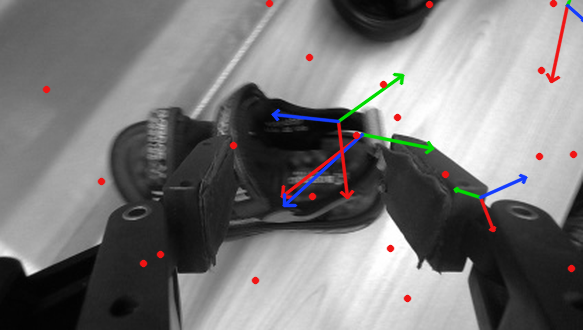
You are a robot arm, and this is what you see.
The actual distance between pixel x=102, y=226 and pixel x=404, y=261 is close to 22.4 centimetres.
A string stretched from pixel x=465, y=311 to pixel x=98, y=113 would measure 31.6 centimetres.
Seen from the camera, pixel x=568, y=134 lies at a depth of 23.4 centimetres.
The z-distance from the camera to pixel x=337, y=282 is 21.0 centimetres.
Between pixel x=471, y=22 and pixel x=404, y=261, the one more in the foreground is pixel x=404, y=261.
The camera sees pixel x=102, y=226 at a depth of 22.1 centimetres.
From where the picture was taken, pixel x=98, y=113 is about 24.3 centimetres away.
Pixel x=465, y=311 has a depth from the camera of 20.4 centimetres.
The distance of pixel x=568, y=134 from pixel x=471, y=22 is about 12.0 centimetres.
